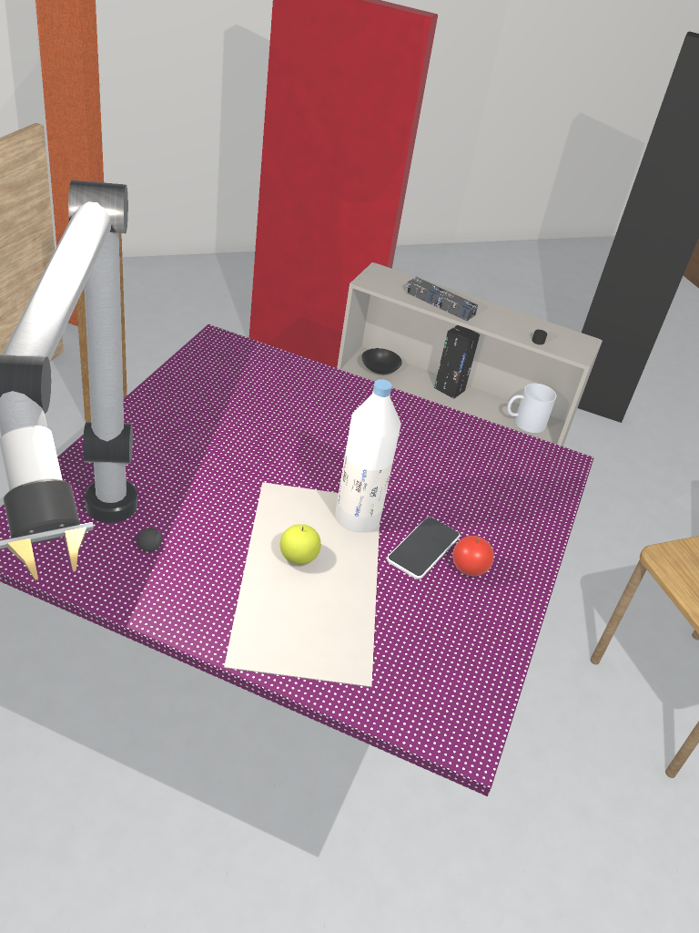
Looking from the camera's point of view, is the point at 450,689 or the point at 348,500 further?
the point at 348,500

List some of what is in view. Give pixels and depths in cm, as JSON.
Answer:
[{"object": "ball", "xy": [149, 539], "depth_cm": 152.8}]

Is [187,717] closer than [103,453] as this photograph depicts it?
No

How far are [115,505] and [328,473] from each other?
432 millimetres

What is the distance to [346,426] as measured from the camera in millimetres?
1911

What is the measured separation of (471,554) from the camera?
1574 mm

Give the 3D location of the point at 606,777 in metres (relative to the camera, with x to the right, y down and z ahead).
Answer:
(0.678, 0.819, 2.317)

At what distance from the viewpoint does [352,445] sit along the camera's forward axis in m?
1.55

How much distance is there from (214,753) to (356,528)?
2.952 ft

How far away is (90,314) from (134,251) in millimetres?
2889

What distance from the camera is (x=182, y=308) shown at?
381.4 cm

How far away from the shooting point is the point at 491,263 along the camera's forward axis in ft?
14.93

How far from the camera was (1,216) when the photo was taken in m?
2.85

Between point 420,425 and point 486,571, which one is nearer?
point 486,571

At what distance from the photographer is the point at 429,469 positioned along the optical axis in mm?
1837

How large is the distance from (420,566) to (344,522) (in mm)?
166

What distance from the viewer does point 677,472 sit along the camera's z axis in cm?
338.8

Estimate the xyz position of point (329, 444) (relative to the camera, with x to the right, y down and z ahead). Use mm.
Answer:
(-43, -47, 1857)
